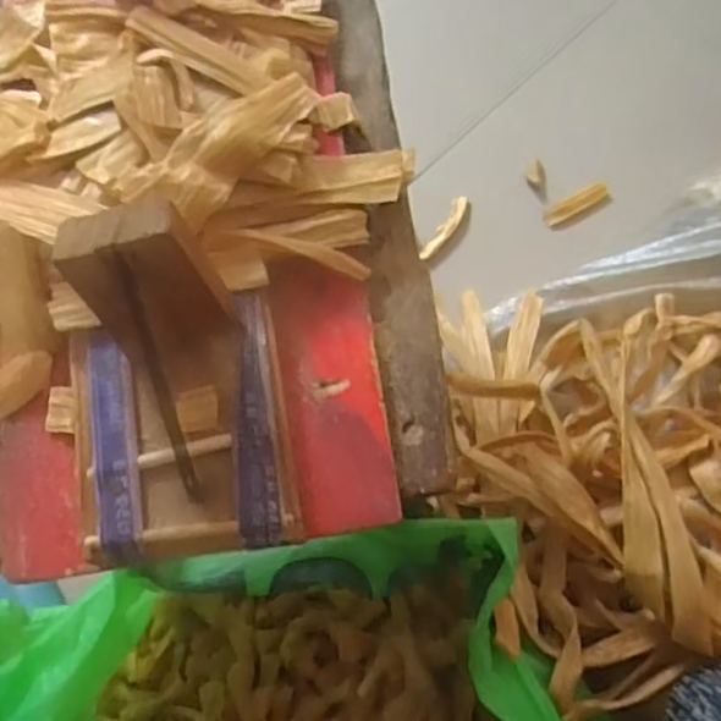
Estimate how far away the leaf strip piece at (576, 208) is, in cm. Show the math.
Endpoints: (544, 221), (608, 189)
Actual size ≈ 8.0 cm
Size in the image = √((608 - 544)² + (221 - 189)²) = 72 px
Focal length ≈ 760 px
Distance from the camera = focal length · actual size / size in the image = 760 · 8.0 / 72 = 84.4 cm
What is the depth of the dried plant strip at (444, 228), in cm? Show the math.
Endpoints: (467, 197), (425, 261)
Actual size ≈ 8.5 cm
Size in the image = √((467 - 425)² + (261 - 197)²) = 77 px
Distance from the camera = focal length · actual size / size in the image = 760 · 8.5 / 77 = 83.9 cm
